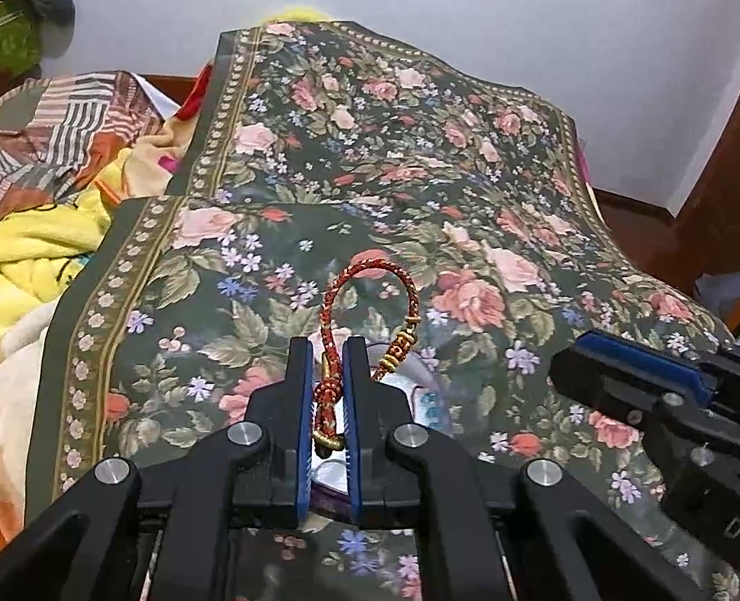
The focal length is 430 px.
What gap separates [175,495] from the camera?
6.5 centimetres

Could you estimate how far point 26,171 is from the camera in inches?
21.67

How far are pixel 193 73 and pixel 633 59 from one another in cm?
181.8

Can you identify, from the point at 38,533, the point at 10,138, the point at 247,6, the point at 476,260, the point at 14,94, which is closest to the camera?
the point at 38,533

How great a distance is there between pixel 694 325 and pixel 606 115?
5.459 ft

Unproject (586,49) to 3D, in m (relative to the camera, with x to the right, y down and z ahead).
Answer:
(0.904, -0.960, 1.352)

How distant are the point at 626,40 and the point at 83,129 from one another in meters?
1.924

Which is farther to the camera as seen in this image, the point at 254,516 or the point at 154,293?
the point at 154,293

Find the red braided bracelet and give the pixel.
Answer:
[364,282]

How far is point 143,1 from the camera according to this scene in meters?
1.060

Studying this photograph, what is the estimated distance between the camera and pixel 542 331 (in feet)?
1.010

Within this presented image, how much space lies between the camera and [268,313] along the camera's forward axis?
27.8 centimetres

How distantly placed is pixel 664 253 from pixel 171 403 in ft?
7.692

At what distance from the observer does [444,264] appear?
32.7cm

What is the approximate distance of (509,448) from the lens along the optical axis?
265 mm

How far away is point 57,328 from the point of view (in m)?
0.227

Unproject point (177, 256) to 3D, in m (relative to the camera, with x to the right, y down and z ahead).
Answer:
(-0.135, -0.029, 0.281)

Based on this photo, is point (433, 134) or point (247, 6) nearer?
point (433, 134)
